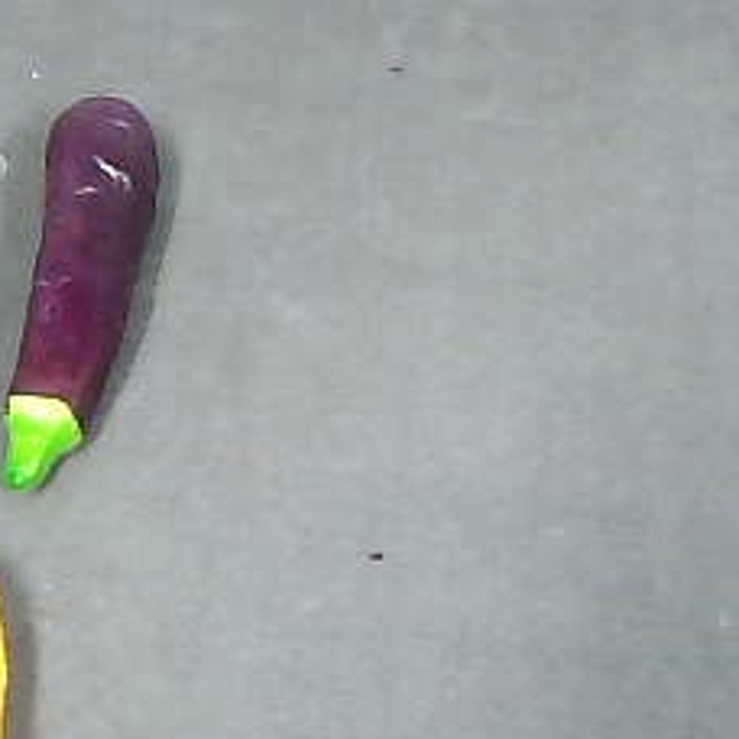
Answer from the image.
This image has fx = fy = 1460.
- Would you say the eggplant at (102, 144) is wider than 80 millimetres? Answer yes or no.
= no
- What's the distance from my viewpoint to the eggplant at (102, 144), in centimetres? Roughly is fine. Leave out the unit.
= 53
